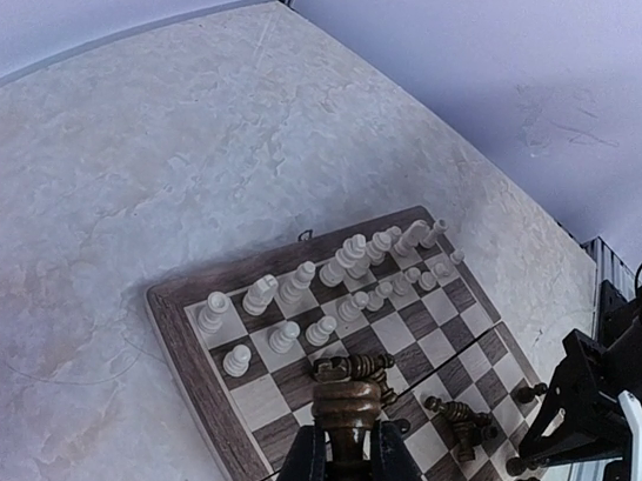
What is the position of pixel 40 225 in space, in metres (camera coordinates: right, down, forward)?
(-0.218, -0.011, 0.273)

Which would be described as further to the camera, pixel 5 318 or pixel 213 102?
pixel 213 102

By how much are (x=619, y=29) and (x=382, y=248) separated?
20.20 inches

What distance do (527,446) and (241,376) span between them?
0.708 ft

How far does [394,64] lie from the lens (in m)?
0.679

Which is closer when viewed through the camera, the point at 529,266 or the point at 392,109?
the point at 529,266

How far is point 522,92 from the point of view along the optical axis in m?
0.586

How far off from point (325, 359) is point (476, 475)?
0.157 meters

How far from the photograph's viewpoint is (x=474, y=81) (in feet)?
2.037

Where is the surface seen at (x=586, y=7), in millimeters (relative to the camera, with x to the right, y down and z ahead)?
(382, -340, 451)

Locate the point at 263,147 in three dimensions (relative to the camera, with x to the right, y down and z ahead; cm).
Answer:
(-5.9, -9.5, 41.7)

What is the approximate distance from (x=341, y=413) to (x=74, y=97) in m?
0.412

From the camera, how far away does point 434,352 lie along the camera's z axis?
0.324 metres

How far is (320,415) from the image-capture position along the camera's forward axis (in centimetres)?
8.5

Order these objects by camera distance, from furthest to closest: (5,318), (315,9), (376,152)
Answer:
(315,9) → (376,152) → (5,318)

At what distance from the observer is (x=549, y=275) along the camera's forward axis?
501 millimetres

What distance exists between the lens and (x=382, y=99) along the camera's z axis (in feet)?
1.878

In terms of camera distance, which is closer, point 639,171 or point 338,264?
point 338,264

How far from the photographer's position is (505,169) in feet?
2.229

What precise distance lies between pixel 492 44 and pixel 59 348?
0.673 meters

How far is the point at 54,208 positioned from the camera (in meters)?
0.285

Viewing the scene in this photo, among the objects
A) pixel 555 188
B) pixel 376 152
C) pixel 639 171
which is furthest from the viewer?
pixel 555 188

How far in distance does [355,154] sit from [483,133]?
321 mm
